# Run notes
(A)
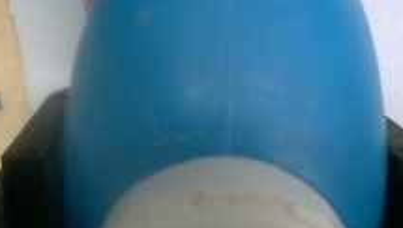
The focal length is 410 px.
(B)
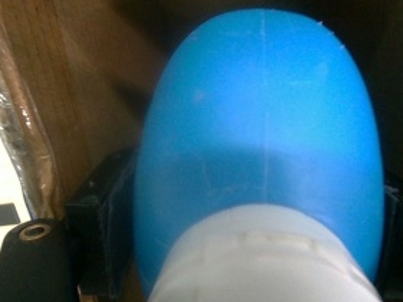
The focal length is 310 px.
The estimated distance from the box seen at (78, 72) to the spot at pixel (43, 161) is 1.0 inches.
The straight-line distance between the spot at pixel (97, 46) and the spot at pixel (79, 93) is 0.7 inches.
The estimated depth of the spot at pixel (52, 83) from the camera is 2.6 inches.
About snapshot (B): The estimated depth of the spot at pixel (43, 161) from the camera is 2.4 inches.
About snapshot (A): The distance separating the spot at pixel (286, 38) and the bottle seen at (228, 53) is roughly 0.4 inches.
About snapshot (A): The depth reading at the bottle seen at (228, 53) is 2.8 inches.
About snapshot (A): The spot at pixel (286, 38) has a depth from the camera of 2.9 inches.
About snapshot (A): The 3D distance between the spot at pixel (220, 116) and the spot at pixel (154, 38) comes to 0.7 inches.
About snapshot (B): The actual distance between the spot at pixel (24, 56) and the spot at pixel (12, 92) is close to 0.6 inches.
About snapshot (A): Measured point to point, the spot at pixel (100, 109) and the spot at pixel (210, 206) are 1.1 inches apart.
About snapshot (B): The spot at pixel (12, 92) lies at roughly 2.2 inches from the camera.
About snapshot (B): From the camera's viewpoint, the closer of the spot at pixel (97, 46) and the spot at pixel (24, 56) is the spot at pixel (24, 56).
